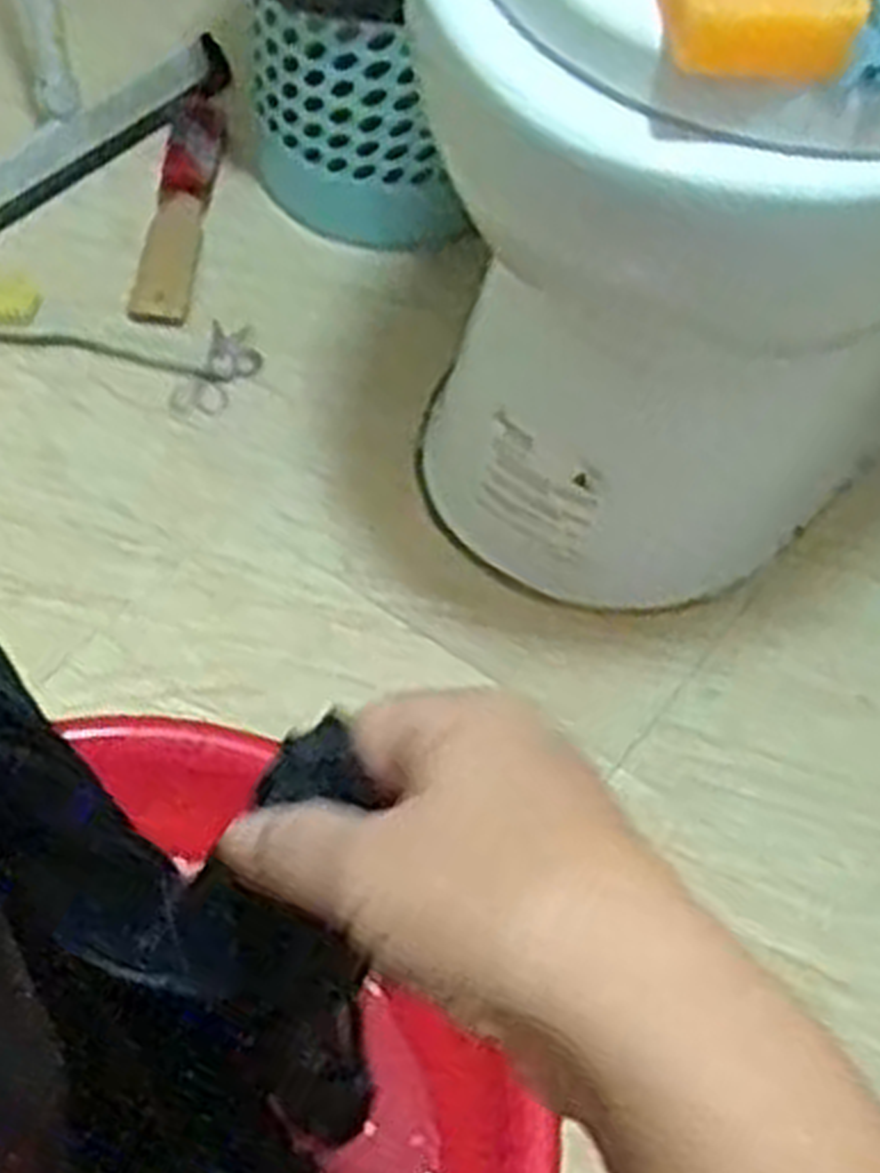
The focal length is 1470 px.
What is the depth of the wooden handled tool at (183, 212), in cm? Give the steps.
Edge pixels: (208, 99), (153, 325)
True size across the view: about 17.1 cm
Size in pixels = sqrt((208 - 153)^2 + (325 - 99)^2) = 233 px
Distance = focal length * true size / size in pixels = 1470 * 17.1 / 233 = 107.9 cm
